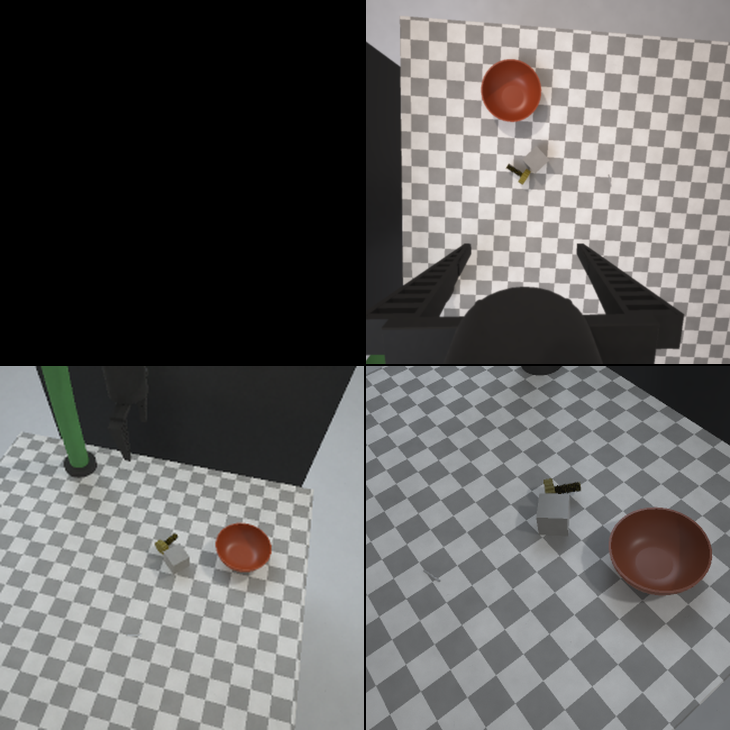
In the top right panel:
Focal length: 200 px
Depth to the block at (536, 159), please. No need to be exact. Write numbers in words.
forty-six centimetres
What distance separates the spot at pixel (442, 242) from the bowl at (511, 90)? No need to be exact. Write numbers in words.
forty-one centimetres
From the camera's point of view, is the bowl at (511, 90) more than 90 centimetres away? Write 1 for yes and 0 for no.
0
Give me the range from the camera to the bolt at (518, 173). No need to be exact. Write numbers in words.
forty-seven centimetres
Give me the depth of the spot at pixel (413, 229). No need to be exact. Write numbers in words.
forty-eight centimetres
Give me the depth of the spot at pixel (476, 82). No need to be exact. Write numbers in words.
forty-six centimetres
